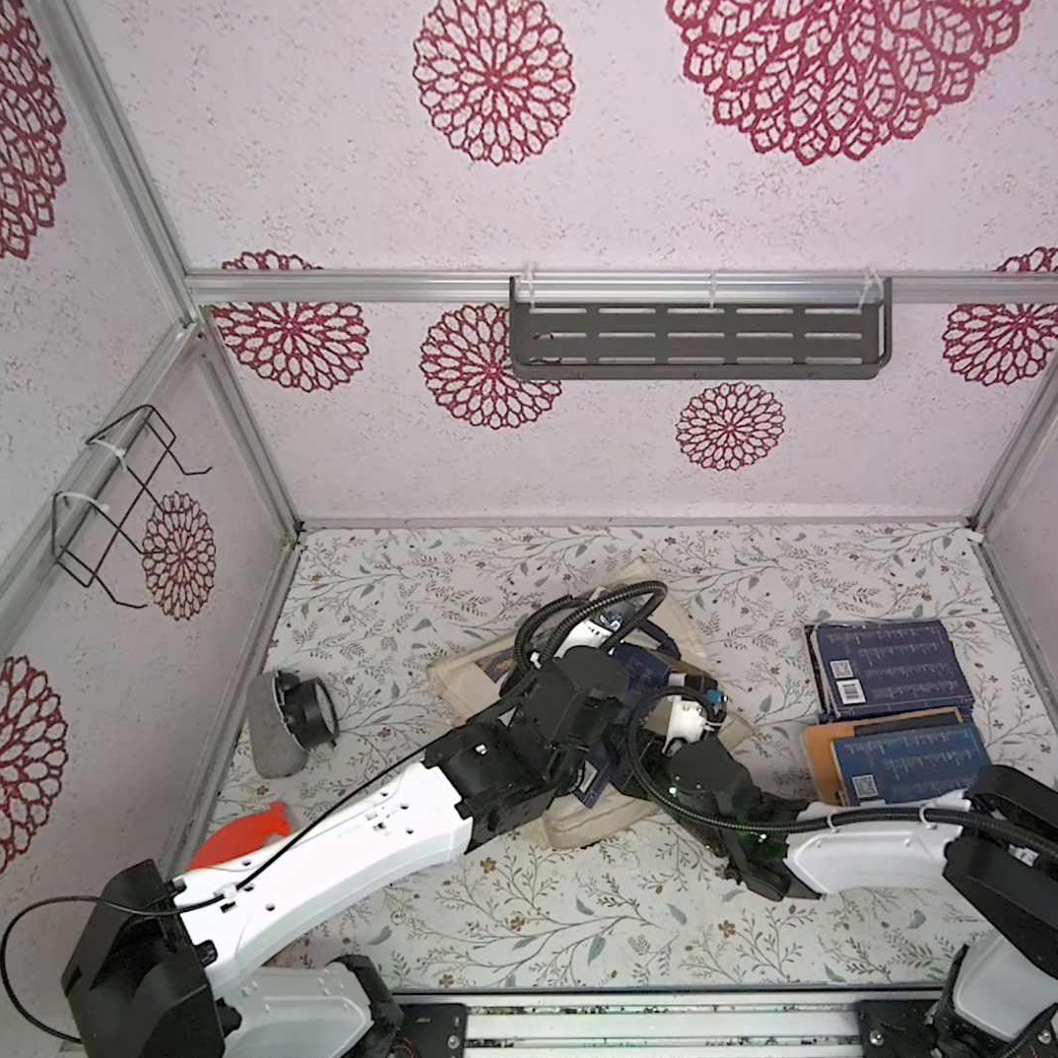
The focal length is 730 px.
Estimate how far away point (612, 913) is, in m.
0.84
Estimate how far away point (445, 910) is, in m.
0.84
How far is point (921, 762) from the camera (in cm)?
88.8
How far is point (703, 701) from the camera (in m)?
0.76
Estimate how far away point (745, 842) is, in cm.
68.0
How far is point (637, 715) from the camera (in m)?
0.70
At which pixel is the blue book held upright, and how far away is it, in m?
(856, 669), 0.992 m
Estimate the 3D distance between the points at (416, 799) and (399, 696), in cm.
53.6
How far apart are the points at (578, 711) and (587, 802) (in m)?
0.31
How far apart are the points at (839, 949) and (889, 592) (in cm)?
54.8
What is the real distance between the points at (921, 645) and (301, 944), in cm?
86.0
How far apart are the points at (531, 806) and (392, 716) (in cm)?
51.1
